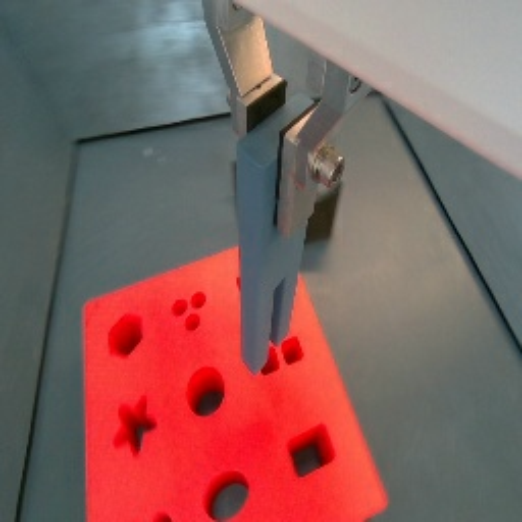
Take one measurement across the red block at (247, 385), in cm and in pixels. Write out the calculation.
Actual span: about 23.8 cm
Edges: (87, 388), (342, 384)
Span in the image = sqrt((342 - 87)^2 + (388 - 384)^2) = 255 px
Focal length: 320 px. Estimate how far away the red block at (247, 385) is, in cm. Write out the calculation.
Distance from the camera = focal length * actual span / span in the image = 320 * 23.8 / 255 = 29.9 cm
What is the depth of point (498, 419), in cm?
32.8
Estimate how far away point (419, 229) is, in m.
0.440
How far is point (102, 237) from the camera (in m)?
0.440
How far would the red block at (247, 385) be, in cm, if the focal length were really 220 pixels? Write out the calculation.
Distance from the camera = focal length * actual span / span in the image = 220 * 23.8 / 255 = 20.5 cm
